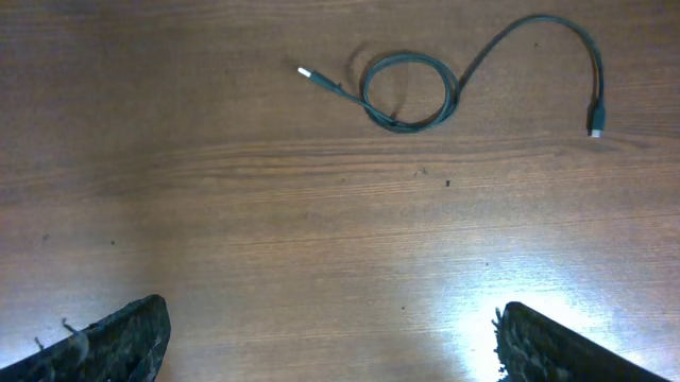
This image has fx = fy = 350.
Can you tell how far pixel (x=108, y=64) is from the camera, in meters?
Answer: Roughly 0.359 meters.
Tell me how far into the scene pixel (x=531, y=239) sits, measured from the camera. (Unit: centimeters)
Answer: Roughly 36.6 centimeters.
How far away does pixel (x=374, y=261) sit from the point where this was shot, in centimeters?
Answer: Roughly 36.3 centimeters.
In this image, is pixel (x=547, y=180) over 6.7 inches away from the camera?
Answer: Yes.
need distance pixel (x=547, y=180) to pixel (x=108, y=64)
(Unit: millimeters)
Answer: Roughly 481 millimeters.
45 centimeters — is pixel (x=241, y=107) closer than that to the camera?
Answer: Yes.
